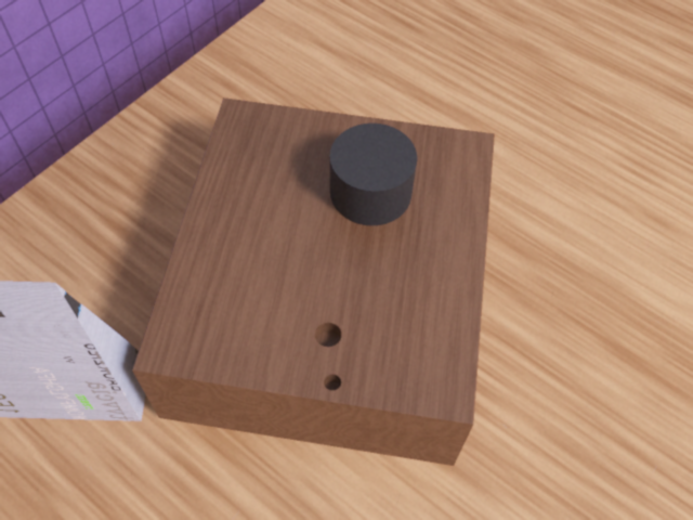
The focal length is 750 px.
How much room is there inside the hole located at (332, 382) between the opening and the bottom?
Approximately 8 mm

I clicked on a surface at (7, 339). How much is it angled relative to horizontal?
Approximately 90°

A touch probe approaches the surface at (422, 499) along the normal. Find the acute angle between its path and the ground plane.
Approximately 90°

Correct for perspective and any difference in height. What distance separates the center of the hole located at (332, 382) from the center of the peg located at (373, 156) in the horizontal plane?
Approximately 110 mm

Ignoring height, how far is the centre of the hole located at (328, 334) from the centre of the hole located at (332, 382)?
Approximately 24 mm

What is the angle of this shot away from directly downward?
Approximately 32°

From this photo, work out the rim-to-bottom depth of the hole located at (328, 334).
Approximately 10 mm

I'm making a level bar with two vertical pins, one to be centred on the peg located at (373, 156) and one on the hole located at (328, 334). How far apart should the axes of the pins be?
Approximately 87 mm

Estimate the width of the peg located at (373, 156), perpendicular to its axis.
Approximately 44 mm

